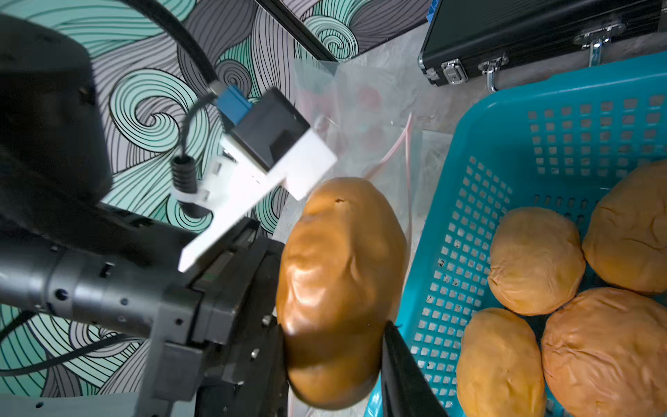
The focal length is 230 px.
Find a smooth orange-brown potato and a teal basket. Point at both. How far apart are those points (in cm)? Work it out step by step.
Smooth orange-brown potato: at (344, 264), depth ≈ 8.2 cm
Teal basket: at (552, 139), depth ≈ 21.1 cm
Offset across the image ≈ 20.4 cm
Depth offset = 21.1 − 8.2 = 12.9 cm
Total distance = √(offset across the image² + depth offset²) = √(20.4² + 12.9²) = 24.1 cm
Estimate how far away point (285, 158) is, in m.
0.114
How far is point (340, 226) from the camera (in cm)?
8.5
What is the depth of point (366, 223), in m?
0.088
